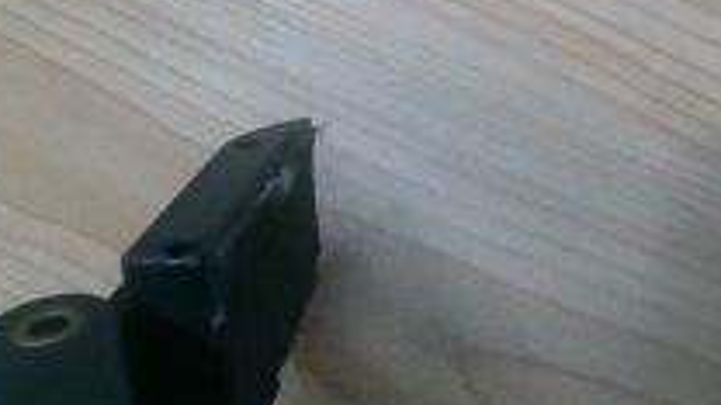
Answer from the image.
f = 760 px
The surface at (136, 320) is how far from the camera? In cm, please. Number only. 6.8
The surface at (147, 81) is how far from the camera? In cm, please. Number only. 12.8
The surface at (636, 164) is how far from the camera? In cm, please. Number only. 11.1
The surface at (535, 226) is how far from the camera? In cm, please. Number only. 10.8
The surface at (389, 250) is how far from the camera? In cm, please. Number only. 11.0
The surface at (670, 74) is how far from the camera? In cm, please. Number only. 11.6
